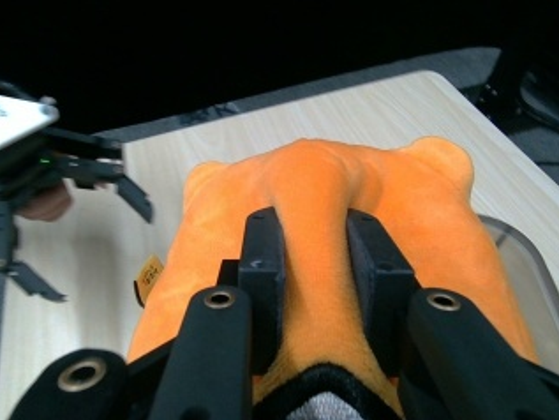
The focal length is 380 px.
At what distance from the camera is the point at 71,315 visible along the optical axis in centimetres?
35.7

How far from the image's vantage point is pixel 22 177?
27.4 centimetres

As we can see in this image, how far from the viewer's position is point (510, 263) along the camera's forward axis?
0.25 meters

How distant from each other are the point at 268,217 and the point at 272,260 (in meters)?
0.02

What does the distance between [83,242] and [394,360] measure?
405mm

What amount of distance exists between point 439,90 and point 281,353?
0.57 m

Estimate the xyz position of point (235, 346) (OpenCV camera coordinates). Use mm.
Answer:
(-7, 21, 57)

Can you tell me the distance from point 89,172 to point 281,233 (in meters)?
0.26

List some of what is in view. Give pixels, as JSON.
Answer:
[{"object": "small yellow tag", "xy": [149, 274]}, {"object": "plush", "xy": [321, 228]}]

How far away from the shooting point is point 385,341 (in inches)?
2.98

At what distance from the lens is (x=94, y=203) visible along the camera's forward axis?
0.44m

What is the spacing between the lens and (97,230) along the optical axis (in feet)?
1.36

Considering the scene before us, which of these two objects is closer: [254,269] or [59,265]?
[254,269]

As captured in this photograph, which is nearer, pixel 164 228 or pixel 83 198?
pixel 164 228

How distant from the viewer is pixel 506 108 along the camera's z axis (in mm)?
1505

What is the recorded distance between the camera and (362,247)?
8.1 cm

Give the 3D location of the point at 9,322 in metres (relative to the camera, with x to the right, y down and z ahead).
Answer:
(-0.256, 0.106, 0.354)

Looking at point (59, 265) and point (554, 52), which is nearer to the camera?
point (59, 265)
